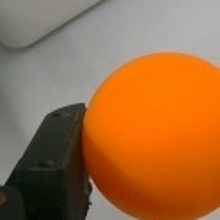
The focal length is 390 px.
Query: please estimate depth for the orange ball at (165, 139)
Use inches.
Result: 3 in
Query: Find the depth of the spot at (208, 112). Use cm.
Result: 9 cm
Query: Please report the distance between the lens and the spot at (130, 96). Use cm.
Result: 9 cm
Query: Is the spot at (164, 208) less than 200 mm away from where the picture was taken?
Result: yep
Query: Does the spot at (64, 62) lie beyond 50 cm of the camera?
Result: nope
